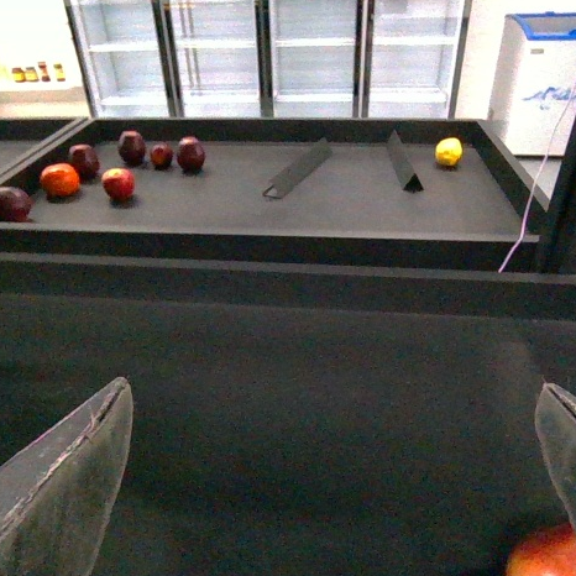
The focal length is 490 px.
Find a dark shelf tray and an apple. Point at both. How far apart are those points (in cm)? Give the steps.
Dark shelf tray: pixel (335, 425), depth ≈ 59.1 cm
Apple: pixel (118, 178), depth ≈ 107.5 cm
Difference in the image plane ≈ 59.4 cm
Depth difference = 107.5 − 59.1 = 48.4 cm
Straight-line distance = √(difference in the image plane² + depth difference²) = √(59.4² + 48.4²) = 76.6 cm
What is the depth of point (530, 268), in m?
0.798
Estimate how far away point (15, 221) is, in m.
0.985
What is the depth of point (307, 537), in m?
0.480
